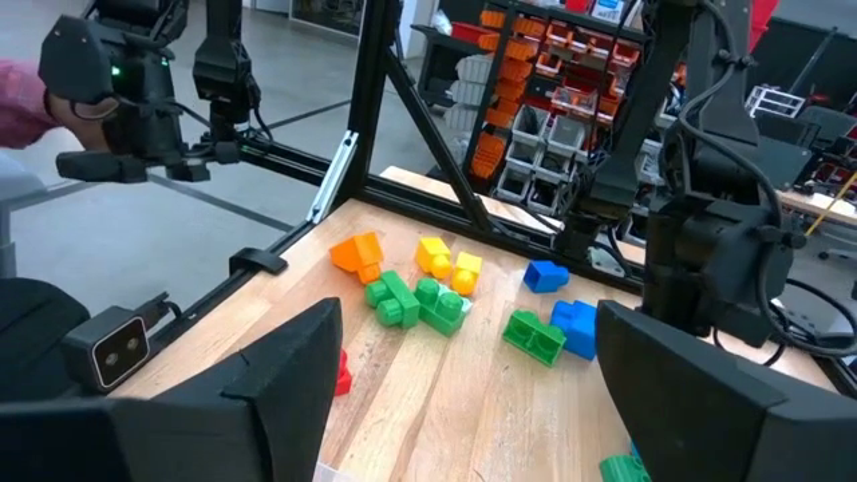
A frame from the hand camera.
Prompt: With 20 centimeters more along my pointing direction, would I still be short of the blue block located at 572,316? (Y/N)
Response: Y

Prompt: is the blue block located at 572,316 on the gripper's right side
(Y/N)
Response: Y

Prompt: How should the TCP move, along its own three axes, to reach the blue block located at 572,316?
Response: 15.7 centimeters right / 20.4 centimeters down / 35.2 centimeters forward

